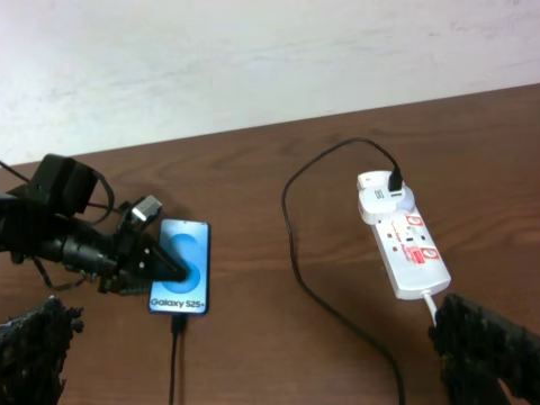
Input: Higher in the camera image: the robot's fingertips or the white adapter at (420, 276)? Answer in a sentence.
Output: In the camera image, the white adapter at (420, 276) appears higher than the robot's fingertips.
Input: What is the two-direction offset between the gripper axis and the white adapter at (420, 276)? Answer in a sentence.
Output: Shift 20.3 cm right and 18.5 cm down.
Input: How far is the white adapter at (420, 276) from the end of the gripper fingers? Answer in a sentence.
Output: The gap is 39.3 cm.
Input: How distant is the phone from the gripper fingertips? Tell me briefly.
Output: 41.2 cm from the fingertips.
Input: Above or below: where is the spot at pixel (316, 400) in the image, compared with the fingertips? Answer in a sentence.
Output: In the image, the spot at pixel (316, 400) is below the fingertips.
